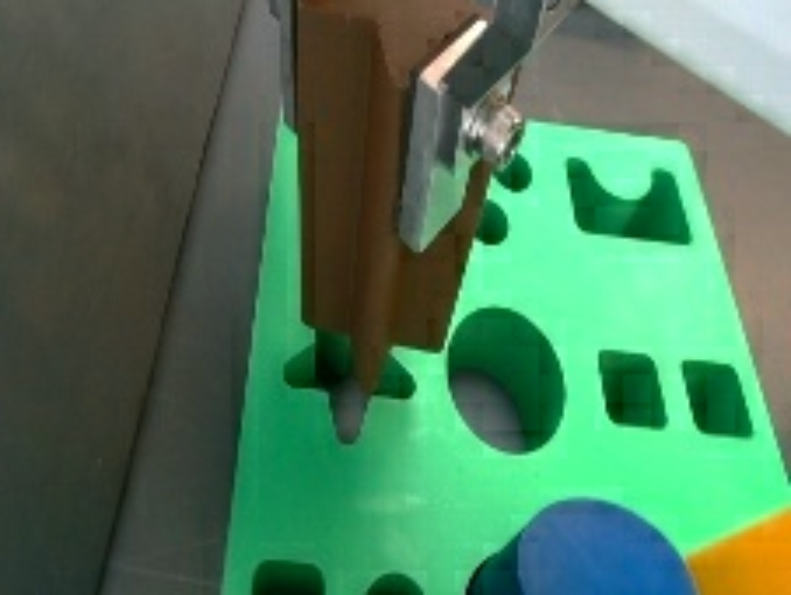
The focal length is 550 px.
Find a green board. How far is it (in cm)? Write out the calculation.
Location: (596, 292)
Edge pixels: (246, 416), (768, 416)
Span in the image = 768 - 246 = 522 px
Real span ≈ 22.8 cm
Distance from the camera = focal length × real span / span in the image = 550 × 22.8 / 522 = 24.0 cm
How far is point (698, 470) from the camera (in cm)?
22.7
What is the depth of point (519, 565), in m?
0.159
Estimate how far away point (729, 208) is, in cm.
35.6
